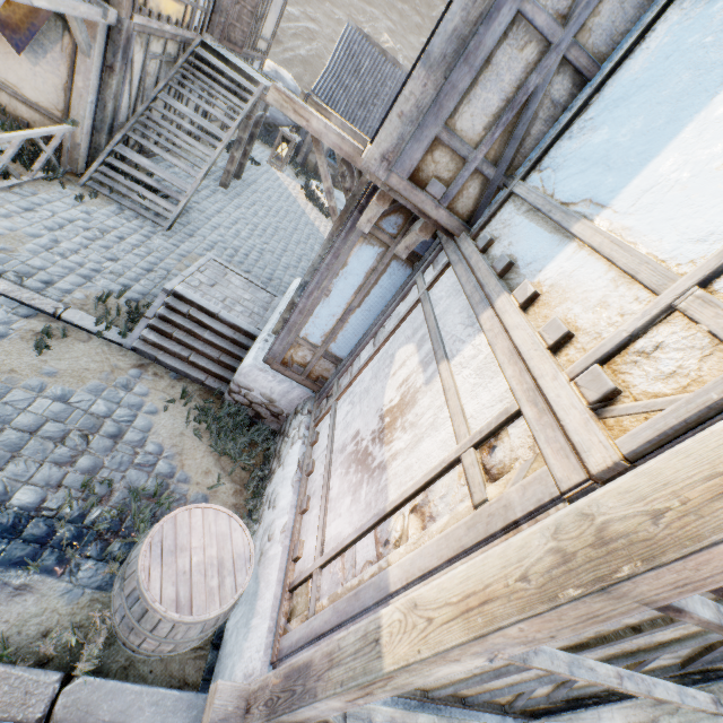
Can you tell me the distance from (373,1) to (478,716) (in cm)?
9452

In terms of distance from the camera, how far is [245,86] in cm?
938

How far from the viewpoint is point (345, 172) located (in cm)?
580

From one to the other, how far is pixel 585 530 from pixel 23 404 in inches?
213

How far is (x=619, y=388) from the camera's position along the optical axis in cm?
148

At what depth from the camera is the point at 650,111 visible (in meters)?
2.05

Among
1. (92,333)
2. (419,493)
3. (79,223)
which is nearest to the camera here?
(419,493)

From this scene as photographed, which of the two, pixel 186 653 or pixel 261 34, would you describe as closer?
pixel 186 653

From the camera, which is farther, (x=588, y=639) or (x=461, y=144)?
(x=461, y=144)

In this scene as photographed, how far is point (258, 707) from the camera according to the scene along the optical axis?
8.06 ft

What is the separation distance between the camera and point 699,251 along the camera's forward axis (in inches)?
57.2

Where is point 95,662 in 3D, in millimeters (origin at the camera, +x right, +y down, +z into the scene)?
(-2160, 2445, 2936)

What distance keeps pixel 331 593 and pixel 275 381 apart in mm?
3111

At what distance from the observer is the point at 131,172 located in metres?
7.86

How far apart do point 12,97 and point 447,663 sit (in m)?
11.3

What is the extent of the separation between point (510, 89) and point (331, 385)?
3.61m

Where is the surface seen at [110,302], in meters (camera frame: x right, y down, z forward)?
(-4.01, -0.95, 5.77)

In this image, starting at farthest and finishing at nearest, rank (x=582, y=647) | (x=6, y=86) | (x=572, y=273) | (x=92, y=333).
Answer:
(x=6, y=86) > (x=92, y=333) > (x=582, y=647) > (x=572, y=273)

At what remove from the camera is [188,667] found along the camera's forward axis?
336 centimetres

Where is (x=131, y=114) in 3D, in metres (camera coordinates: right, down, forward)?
(-5.16, -5.54, 8.12)

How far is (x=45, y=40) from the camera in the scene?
664 centimetres

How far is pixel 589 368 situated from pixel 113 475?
475cm

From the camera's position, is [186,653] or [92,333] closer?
[186,653]
